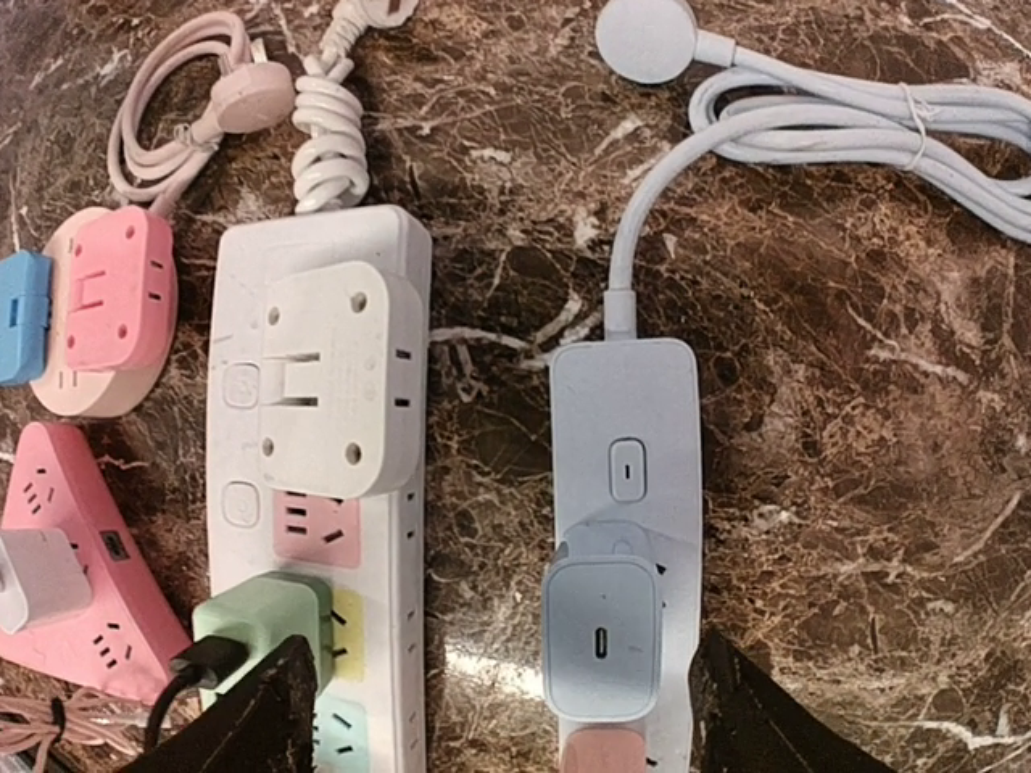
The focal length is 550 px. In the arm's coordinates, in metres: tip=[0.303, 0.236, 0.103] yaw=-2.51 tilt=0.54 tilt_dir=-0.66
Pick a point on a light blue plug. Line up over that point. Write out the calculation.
Light blue plug: at (26, 269)
Going straight down, the gripper lands at: (549, 556)
Error right in the picture ≈ -0.241 m
Error up in the picture ≈ 0.118 m
Picture right, in the arm's axes = (cos(yaw), sin(yaw)) = (cos(-2.51), sin(-2.51)) = (-0.807, -0.590)
Picture up, in the arm's axes = (-sin(yaw), cos(yaw)) = (0.590, -0.807)
Move = error right × picture right + error up × picture up = -0.241 × (-0.807, -0.590) + 0.118 × (0.590, -0.807) = (0.264, 0.047) m
Target = tip + move = (0.303, 0.236) + (0.264, 0.047) = (0.567, 0.283) m
Distance to move = √(0.264² + 0.047²) = 0.268 m
Lined up to begin with (within 0.02 m)? 0.268 ≥ 0.02, so no
